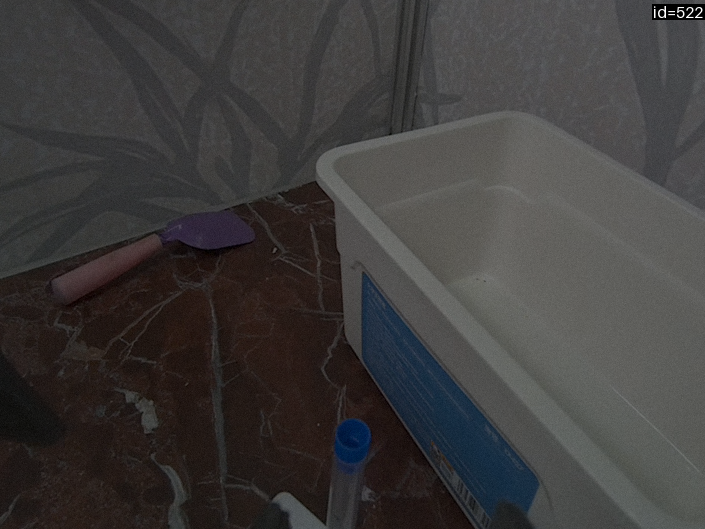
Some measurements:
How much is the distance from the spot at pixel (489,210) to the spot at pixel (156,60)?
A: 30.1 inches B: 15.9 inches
B
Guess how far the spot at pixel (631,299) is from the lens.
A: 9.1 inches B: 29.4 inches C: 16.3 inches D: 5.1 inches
C
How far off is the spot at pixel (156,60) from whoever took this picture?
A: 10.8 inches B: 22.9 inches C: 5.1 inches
B
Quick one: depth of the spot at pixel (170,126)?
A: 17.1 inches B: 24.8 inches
B
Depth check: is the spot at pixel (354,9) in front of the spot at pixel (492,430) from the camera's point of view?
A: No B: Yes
A
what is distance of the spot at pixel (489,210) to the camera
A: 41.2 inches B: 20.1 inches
B
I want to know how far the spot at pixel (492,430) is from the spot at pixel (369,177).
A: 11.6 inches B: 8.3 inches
B
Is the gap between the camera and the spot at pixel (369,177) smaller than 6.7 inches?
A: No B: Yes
A
